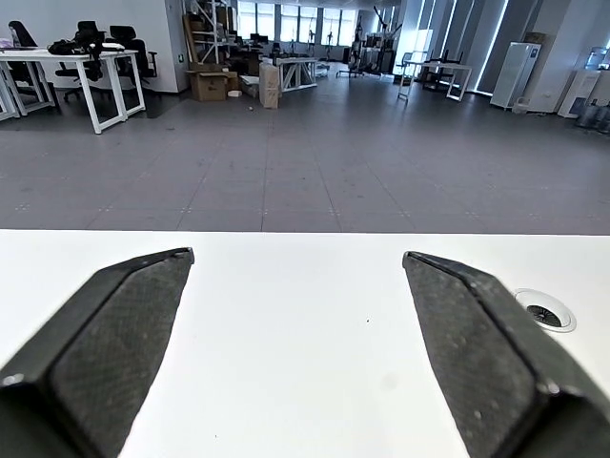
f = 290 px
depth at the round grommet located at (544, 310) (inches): 12
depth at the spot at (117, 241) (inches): 13
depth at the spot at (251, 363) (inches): 9
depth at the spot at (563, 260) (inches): 15
